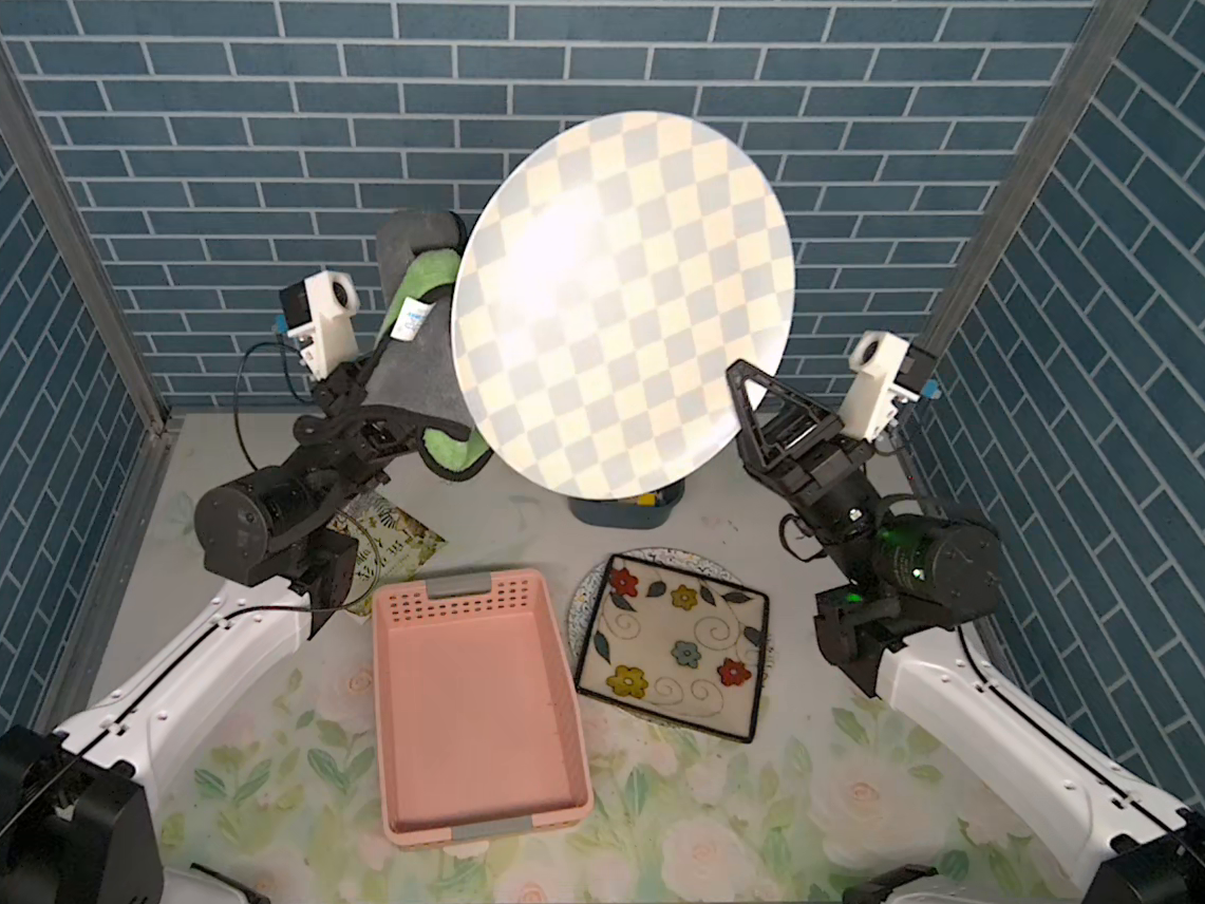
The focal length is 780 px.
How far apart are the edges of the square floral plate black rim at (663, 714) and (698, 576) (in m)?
0.189
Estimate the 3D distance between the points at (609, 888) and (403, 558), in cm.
47.0
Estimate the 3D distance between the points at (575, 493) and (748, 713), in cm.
49.2
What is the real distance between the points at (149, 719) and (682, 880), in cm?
59.7
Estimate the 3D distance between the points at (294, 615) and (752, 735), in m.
0.567
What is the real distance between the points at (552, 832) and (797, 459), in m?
0.495
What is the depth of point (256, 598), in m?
0.546
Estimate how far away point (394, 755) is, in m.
0.881
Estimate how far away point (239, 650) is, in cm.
51.8
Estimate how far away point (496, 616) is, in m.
0.984
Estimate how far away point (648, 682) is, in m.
0.925
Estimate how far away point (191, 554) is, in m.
1.060
